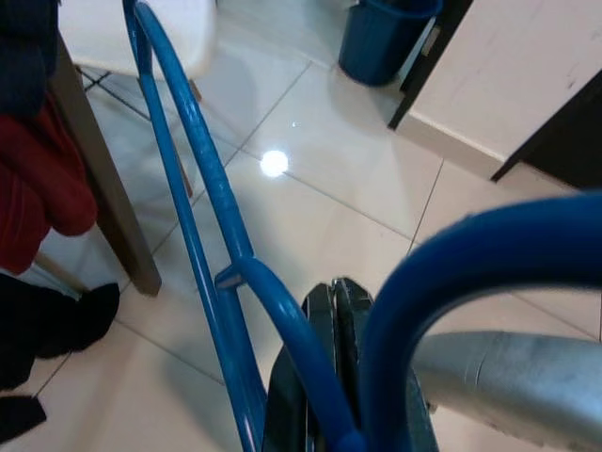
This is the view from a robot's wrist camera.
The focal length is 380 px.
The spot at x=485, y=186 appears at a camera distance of 116.0 cm.
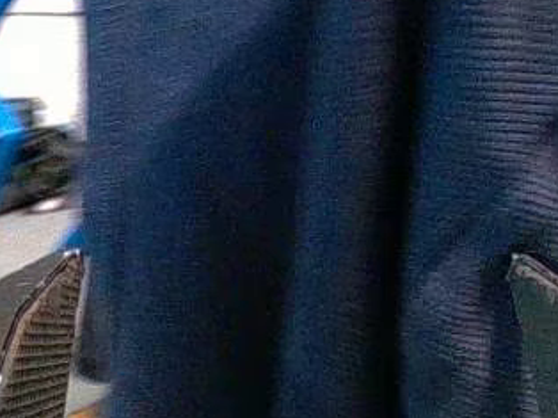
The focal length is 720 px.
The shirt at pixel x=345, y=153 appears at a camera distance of 10.3 cm.
